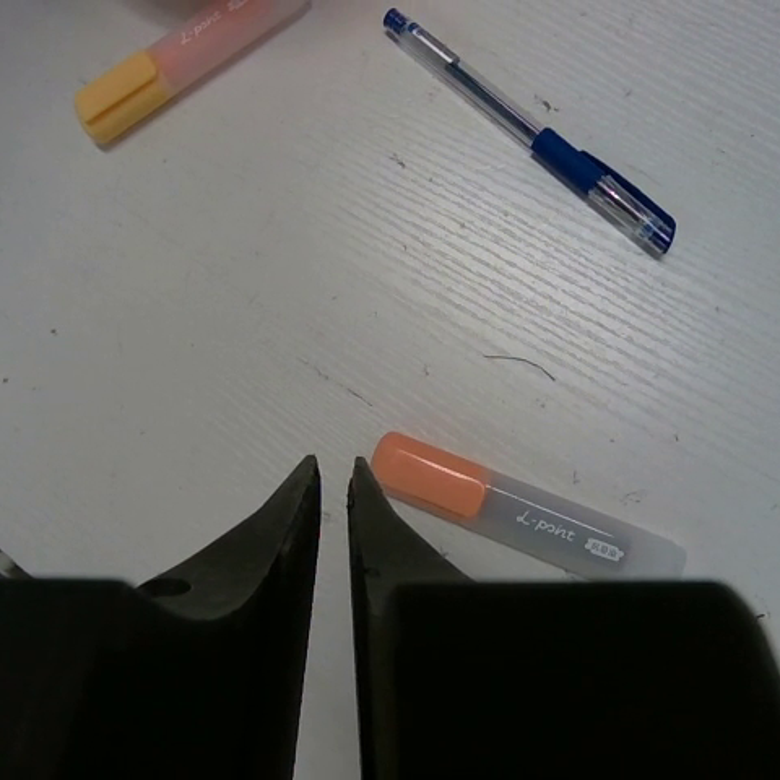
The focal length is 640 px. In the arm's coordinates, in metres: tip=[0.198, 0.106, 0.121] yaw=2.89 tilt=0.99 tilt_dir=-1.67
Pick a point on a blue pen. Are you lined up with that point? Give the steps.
Blue pen: at (593, 179)
Going straight down, the gripper lands at: (403, 463)
Gap right in the picture ~ 0.073 m
Gap up in the picture ~ 0.107 m
Picture right, in the arm's axes = (cos(yaw), sin(yaw)) = (cos(2.89), sin(2.89)) = (-0.969, 0.249)
Picture up, in the arm's axes = (-sin(yaw), cos(yaw)) = (-0.249, -0.969)
Move = gap right * picture right + gap up * picture up = 0.073 * (-0.969, 0.249) + 0.107 * (-0.249, -0.969) = (-0.097, -0.086) m
Goal = tip + move = (0.198, 0.106) + (-0.097, -0.086) = (0.101, 0.020) m
Distance to move = sqrt((-0.097)**2 + (-0.086)**2) = 0.130 m
Lined up (within 0.02 m)? 0.130 >= 0.02, so no
